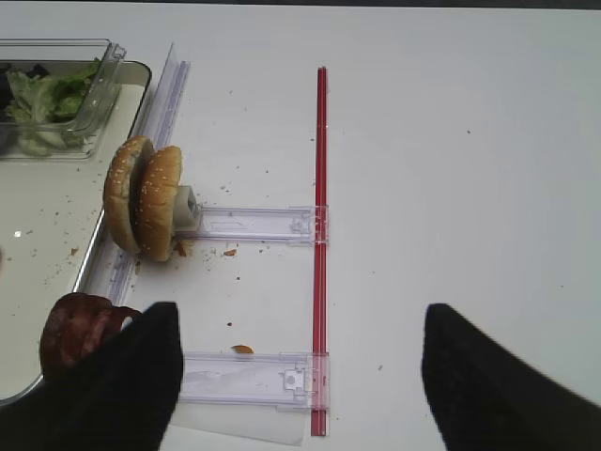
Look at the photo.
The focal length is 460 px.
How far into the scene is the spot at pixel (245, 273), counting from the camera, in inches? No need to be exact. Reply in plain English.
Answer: From the viewpoint of this photo, the spot at pixel (245, 273) is 15 inches away.
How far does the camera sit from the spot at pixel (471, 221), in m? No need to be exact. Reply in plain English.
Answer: From the viewpoint of this photo, the spot at pixel (471, 221) is 0.41 metres away.
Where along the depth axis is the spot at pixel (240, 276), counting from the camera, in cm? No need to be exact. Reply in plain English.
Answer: Measured from the camera, the spot at pixel (240, 276) is 38 centimetres away.
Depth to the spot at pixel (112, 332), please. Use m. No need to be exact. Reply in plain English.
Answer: The spot at pixel (112, 332) is at a depth of 0.29 metres.
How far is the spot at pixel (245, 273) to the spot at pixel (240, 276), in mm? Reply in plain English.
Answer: The Euclidean distance from the spot at pixel (245, 273) to the spot at pixel (240, 276) measures 5 millimetres.
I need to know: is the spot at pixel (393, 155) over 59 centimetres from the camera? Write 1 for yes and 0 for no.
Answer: 0
